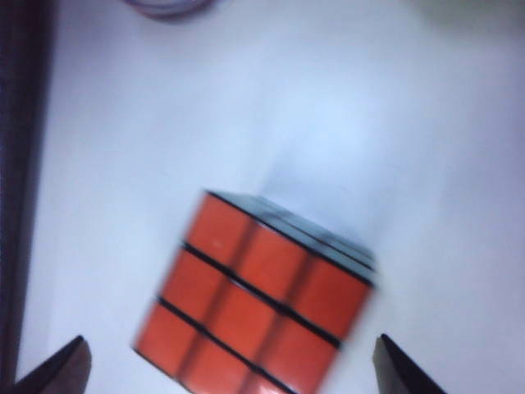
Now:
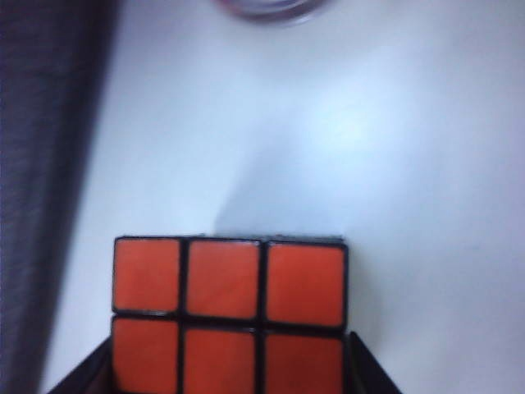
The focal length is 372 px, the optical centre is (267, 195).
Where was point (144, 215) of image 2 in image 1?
[96, 193]
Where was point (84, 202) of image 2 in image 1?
[43, 187]
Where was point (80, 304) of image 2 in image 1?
[49, 276]
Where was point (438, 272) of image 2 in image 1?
[330, 212]
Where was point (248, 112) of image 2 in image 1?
[174, 97]
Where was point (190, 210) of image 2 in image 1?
[134, 185]
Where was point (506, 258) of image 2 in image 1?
[378, 195]
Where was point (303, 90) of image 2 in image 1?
[217, 75]
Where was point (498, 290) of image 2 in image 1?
[374, 221]
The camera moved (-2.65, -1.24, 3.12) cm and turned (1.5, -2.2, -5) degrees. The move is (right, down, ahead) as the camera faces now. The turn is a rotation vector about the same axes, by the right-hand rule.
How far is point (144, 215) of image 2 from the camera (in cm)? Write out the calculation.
Match in image 1: (96, 193)
Lens distortion: small
Corrected for the turn = (96, 193) rotated by (-1.5, 2.2, 5) degrees = (113, 189)
Parallax in x = 113 - 144 = -31 px
Pixels from centre = 113 - 267 = -154 px
Depth = (focal length * move right - pixels from centre * move ahead) / parallax = (372 * (-2.65) - (-154) * 3.12) / (-31) = (-985.8 - (-480.48)) / (-31) = -505.32 / (-31) = 16.3 cm
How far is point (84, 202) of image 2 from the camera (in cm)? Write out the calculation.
Match in image 1: (43, 187)
Lens distortion: small
Corrected for the turn = (43, 187) rotated by (-1.5, 2.2, 5) degrees = (63, 178)
Parallax in y = 178 - 202 = -24 px
Pixels from centre = 178 - 195 = -17 px
Depth = (focal length * move down - pixels from centre * move ahead) / parallax = (372 * (-1.24) - (-17) * 3.12) / (-24) = (-461.28 - (-53.04)) / (-24) = -408.24 / (-24) = 17.0 cm
